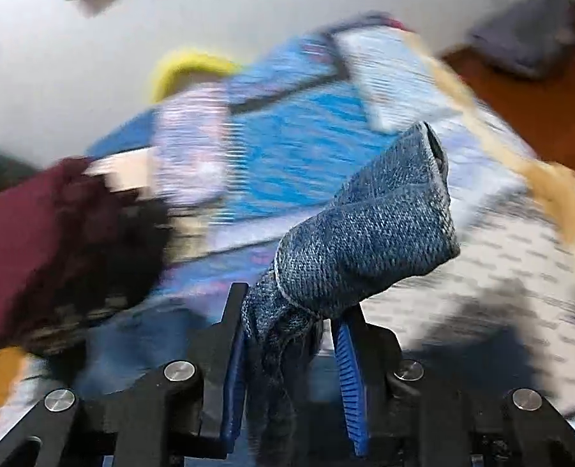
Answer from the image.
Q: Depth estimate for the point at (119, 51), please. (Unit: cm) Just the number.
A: 126.9
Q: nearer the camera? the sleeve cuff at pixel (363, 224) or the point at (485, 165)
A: sleeve cuff at pixel (363, 224)
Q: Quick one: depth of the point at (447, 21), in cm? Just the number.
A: 127.8
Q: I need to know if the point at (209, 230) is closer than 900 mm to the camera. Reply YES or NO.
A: YES.
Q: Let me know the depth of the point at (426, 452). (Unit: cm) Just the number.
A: 5.6
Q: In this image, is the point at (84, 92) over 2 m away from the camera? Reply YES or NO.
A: NO.
